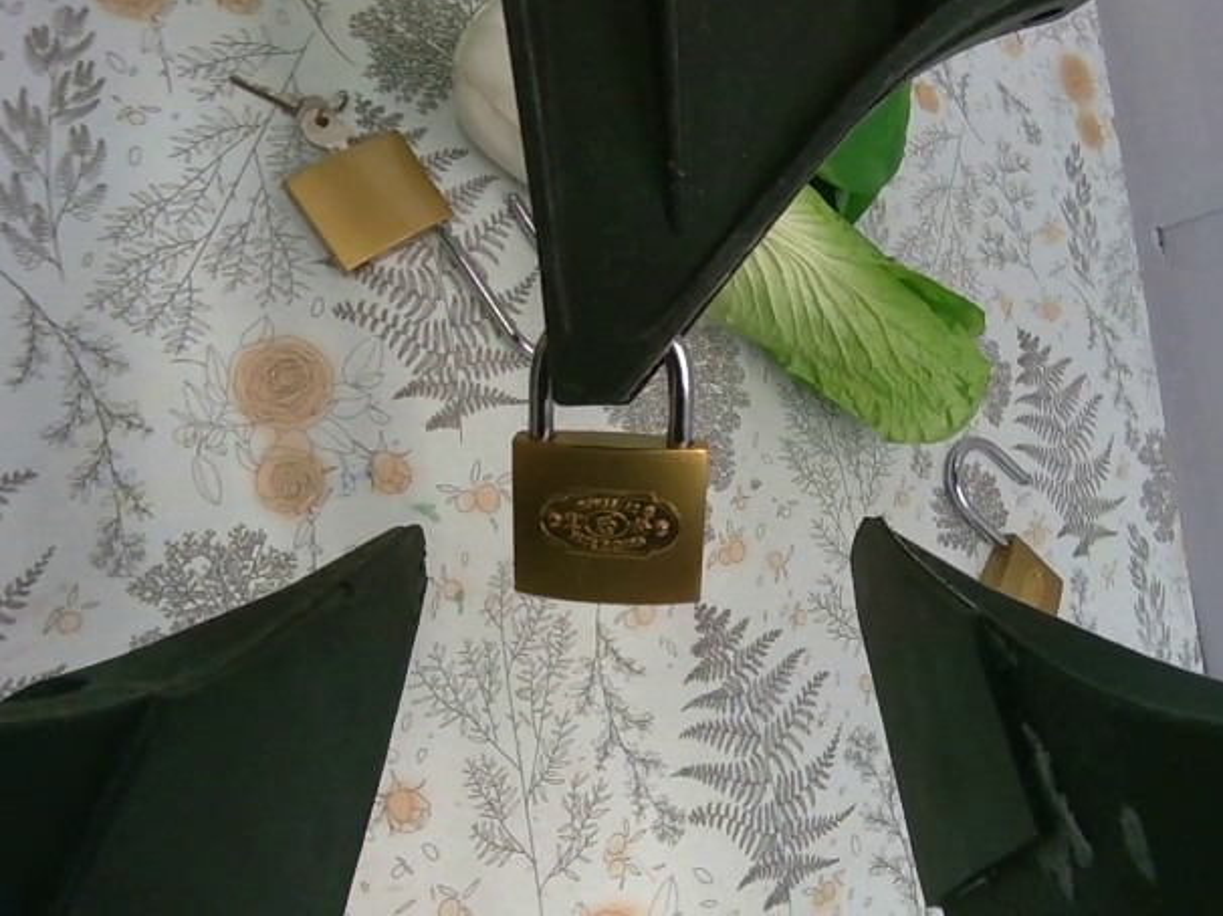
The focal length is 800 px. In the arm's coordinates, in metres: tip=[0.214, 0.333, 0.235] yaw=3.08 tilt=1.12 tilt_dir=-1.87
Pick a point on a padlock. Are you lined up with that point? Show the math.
Padlock: at (608, 519)
Where the gripper would land if lowered vertically: (639, 542)
Error right in the image ≈ -0.006 m
Error up in the image ≈ 0.004 m
Image right, in the arm's axes = (cos(yaw), sin(yaw)) = (cos(3.08), sin(3.08)) = (-0.998, 0.062)
Image up, in the arm's axes = (-sin(yaw), cos(yaw)) = (-0.062, -0.998)
Move = error right × image right + error up × image up = -0.006 × (-0.998, 0.062) + 0.004 × (-0.062, -0.998) = (0.006, -0.004) m
New position = tip + move = (0.214, 0.333) + (0.006, -0.004) = (0.220, 0.329) m
Length of the move = √(0.006² + (-0.004)²) = 0.007 m
Lined up (within 0.02 m)? 0.007 < 0.02, so yes
